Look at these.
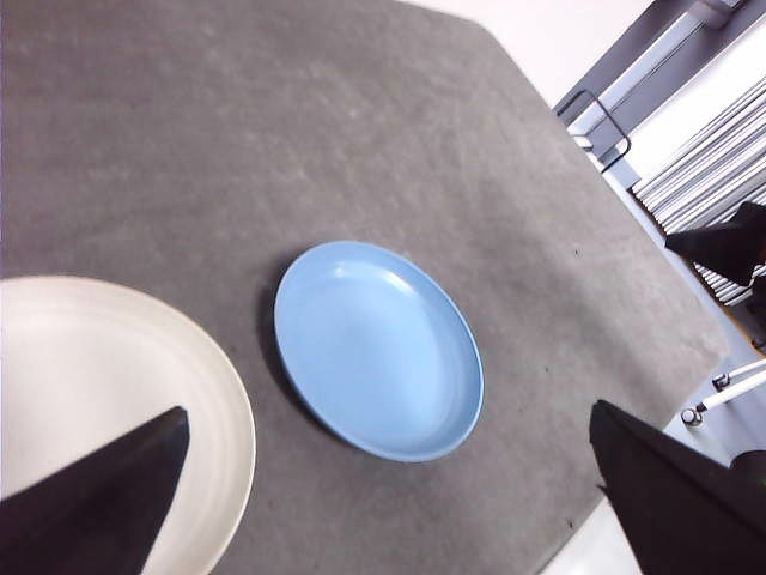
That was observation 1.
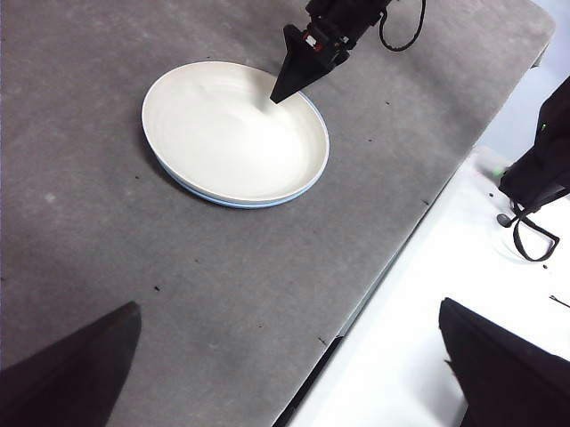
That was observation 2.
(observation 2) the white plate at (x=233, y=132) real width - 20.4 cm
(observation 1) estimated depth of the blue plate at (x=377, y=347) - 46.2 cm
